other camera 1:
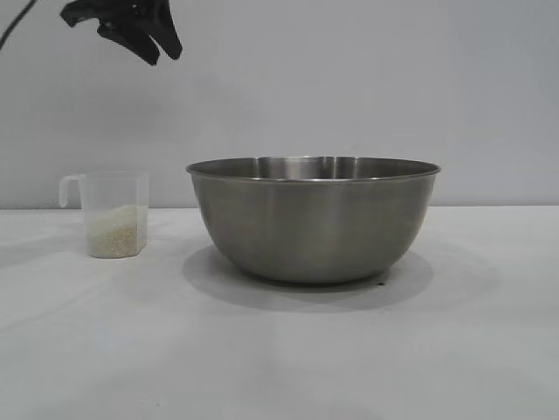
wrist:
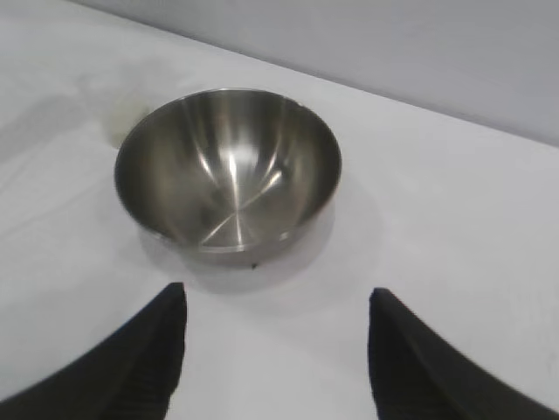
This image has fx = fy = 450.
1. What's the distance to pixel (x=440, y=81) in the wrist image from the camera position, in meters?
0.554 metres
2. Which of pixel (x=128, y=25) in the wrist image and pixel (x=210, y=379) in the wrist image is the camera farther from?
Pixel (x=128, y=25) in the wrist image
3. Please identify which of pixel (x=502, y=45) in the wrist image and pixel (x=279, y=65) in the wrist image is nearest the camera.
Pixel (x=502, y=45) in the wrist image
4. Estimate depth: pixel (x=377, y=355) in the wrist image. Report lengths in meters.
0.112 metres
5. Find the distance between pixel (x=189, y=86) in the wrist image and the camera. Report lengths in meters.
0.622 metres
